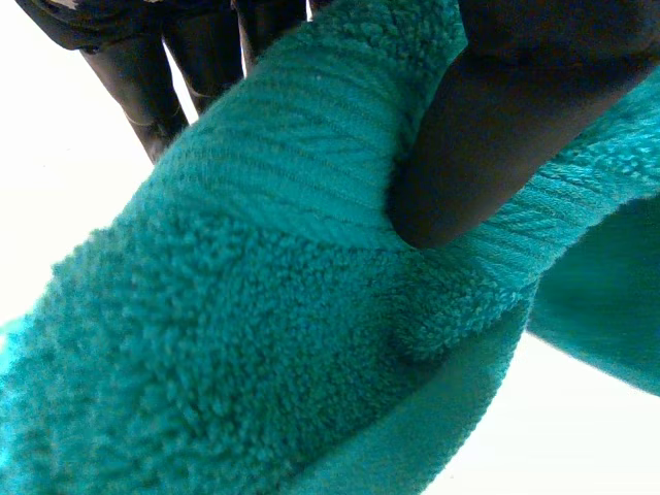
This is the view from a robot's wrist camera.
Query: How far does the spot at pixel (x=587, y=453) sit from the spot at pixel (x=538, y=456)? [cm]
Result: 7.5
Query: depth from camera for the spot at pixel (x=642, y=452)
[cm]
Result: 58.7
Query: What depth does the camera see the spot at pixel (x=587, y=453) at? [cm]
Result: 64.3
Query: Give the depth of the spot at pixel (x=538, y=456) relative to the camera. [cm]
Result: 68.5
